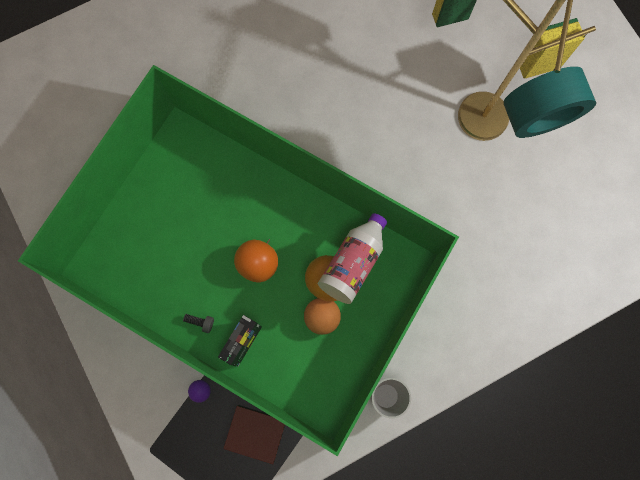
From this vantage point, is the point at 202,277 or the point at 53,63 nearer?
the point at 202,277

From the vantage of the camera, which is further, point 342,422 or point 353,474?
point 353,474

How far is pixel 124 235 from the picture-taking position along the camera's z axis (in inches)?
48.08

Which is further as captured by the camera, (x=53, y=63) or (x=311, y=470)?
(x=53, y=63)

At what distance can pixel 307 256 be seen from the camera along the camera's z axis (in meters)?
1.216

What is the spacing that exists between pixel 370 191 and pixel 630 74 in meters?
0.639

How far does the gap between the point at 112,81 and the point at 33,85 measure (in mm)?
157

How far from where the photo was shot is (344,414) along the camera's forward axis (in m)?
1.159

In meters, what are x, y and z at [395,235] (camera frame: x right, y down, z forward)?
(0.144, -0.009, 1.226)

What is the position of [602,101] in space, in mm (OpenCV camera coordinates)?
(566, -278, 1287)

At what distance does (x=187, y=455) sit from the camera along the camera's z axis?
1.146 m

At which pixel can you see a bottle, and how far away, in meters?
(354, 260), 1.043 meters

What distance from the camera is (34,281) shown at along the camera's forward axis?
5.536ft

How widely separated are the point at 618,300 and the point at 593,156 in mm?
285

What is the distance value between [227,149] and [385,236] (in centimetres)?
35.2

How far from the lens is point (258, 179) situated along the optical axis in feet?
4.086

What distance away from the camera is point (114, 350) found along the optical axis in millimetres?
1181

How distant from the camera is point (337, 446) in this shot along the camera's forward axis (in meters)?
1.020
